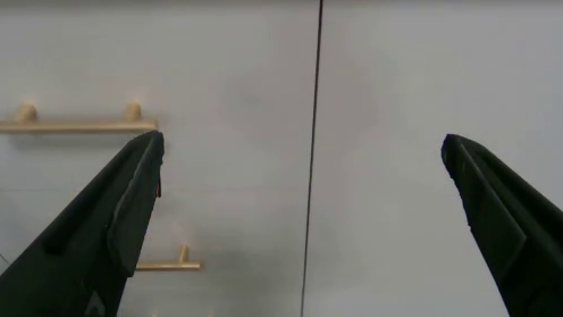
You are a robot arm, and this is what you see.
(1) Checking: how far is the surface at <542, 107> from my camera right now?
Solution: 33.1 centimeters
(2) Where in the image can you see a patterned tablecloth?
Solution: I can't see the patterned tablecloth here.
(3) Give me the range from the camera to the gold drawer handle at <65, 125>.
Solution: 29.3 centimeters
